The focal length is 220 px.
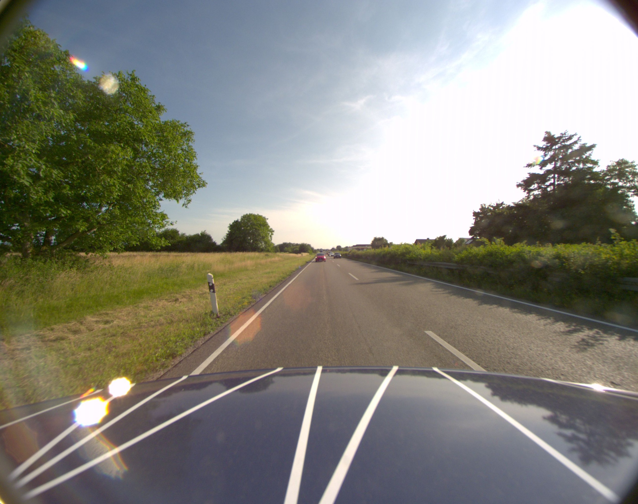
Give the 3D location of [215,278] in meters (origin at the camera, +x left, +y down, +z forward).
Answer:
(6.66, 1.52, 14.30)

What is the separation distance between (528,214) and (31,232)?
136 feet

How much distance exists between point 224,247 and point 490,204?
2177 inches

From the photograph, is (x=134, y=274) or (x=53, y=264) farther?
(x=134, y=274)

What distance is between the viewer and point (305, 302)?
764 centimetres

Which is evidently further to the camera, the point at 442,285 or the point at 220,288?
the point at 220,288

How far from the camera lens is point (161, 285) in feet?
34.3

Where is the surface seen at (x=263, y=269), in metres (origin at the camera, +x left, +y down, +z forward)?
(5.88, 1.49, 23.06)

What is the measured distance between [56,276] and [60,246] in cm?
287

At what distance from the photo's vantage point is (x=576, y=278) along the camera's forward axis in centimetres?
580

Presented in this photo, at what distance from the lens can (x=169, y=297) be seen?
9.03m

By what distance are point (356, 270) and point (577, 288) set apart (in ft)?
46.2

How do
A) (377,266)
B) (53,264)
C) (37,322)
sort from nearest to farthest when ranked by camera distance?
(37,322)
(53,264)
(377,266)

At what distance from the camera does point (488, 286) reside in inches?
335

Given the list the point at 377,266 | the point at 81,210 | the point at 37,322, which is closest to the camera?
the point at 37,322

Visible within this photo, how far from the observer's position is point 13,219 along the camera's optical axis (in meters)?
8.45

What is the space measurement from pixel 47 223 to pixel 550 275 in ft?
60.5

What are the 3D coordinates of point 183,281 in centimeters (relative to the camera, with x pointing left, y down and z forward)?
(724, 142, 1185)

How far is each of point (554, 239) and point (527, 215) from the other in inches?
172

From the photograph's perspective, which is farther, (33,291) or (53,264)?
(53,264)

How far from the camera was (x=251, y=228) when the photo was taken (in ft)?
175

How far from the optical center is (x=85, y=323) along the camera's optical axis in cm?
559

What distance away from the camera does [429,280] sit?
11.9m
